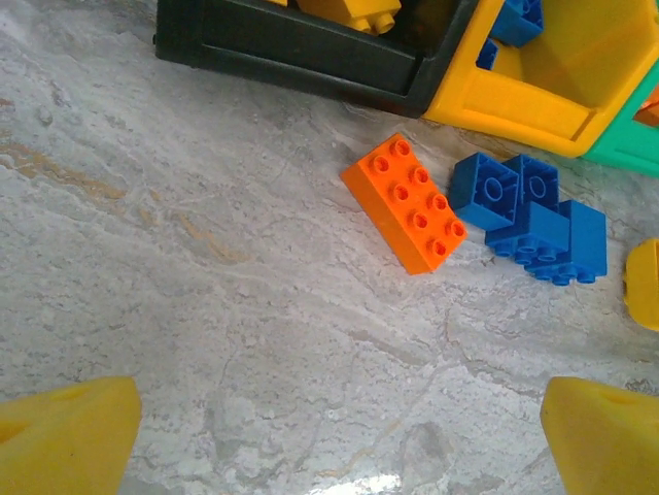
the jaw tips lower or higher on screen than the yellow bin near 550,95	lower
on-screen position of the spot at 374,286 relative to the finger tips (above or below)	above
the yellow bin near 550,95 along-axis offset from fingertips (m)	0.161
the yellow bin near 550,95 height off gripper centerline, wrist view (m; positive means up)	+0.053
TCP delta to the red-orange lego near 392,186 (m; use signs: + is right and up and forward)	(+0.024, +0.016, +0.114)
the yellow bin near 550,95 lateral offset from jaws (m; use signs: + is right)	+0.112
